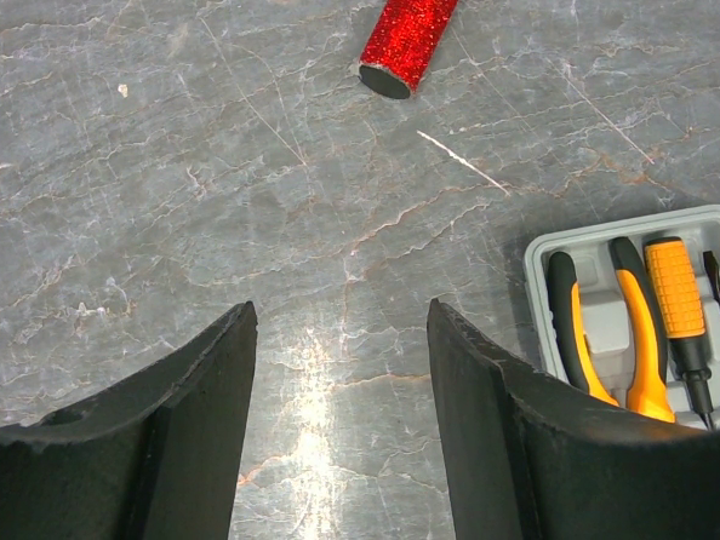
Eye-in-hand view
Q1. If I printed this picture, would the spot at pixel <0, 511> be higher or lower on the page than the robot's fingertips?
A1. lower

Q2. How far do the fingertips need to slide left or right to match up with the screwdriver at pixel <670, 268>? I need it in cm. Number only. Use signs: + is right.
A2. 18

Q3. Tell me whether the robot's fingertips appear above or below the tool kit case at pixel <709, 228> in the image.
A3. below

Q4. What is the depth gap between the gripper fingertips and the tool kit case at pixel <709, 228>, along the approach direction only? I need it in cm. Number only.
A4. 11

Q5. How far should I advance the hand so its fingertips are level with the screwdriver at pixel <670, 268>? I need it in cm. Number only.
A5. 9

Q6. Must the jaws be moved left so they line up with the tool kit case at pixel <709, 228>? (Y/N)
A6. N

